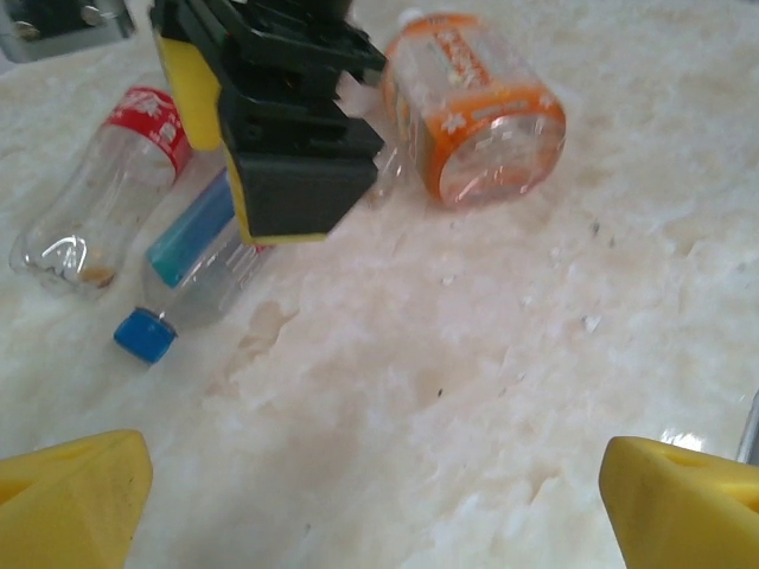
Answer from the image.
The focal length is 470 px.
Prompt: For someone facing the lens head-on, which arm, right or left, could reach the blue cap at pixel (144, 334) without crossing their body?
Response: right

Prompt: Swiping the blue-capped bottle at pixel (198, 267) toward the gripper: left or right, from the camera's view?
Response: right

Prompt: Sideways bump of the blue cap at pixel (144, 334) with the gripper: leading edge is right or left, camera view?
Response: left

